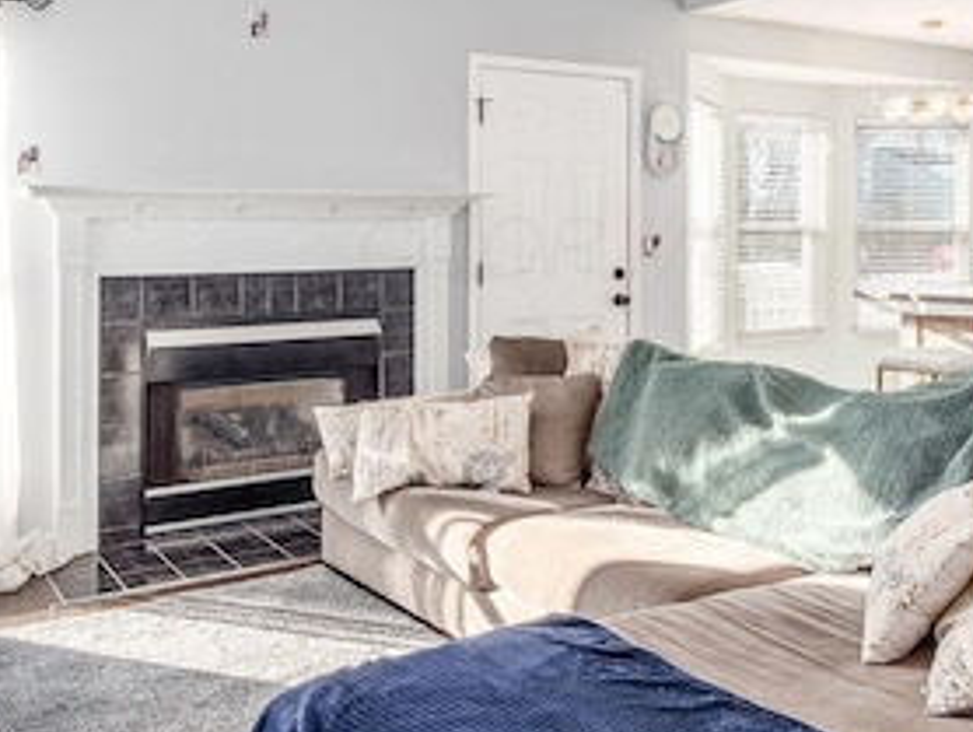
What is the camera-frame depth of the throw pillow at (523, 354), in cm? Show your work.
Opposite edges: (487, 356), (569, 356)
Real span across the line of sight ≈ 29.8 cm
Apparent span = 569 - 487 = 82 px
Focal length ≈ 1170 px
Distance = focal length × real span / apparent span = 1170 × 29.8 / 82 = 425.2 cm
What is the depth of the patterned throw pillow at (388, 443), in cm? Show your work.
Opposite edges: (380, 401), (380, 498)
Real span across the line of sight ≈ 32.0 cm
Apparent span = 498 - 401 = 97 px
Distance = focal length × real span / apparent span = 1170 × 32.0 / 97 = 386.0 cm
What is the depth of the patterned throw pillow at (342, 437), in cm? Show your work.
Opposite edges: (339, 405), (339, 479)
Real span across the line of sight ≈ 26.0 cm
Apparent span = 479 - 405 = 74 px
Distance = focal length × real span / apparent span = 1170 × 26.0 / 74 = 411.1 cm
